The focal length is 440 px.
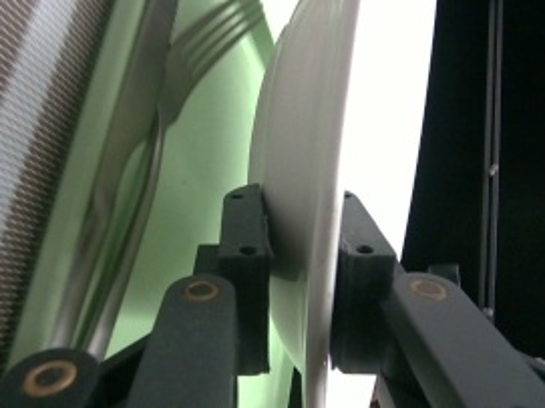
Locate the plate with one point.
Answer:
[308,149]

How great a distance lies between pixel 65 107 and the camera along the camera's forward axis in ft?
0.365

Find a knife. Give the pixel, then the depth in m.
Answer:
[137,101], 0.140 m

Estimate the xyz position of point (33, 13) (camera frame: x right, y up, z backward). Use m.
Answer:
(-0.057, 0.045, -0.098)

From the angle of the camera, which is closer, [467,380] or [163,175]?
[467,380]

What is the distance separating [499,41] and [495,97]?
0.600 ft

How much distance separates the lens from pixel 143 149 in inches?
5.82

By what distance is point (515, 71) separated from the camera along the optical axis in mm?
1234

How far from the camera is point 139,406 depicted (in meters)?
0.050

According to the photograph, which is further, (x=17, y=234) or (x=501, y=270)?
(x=501, y=270)

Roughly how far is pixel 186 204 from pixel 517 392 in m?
0.153

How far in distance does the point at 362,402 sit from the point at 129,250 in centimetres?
10.8

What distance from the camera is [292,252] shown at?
0.093 metres

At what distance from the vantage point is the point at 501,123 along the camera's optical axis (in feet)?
3.909

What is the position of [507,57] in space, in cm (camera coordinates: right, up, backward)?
(66.7, 41.8, -125.3)

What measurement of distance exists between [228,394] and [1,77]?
0.277 feet

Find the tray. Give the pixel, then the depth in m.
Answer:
[212, 131], 0.208 m

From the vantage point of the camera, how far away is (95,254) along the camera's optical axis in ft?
0.416

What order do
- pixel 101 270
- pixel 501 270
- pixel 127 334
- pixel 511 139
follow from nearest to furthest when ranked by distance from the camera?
pixel 101 270 < pixel 127 334 < pixel 501 270 < pixel 511 139

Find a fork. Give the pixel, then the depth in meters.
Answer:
(212, 35), 0.194 meters

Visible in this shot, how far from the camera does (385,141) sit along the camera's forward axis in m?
0.217
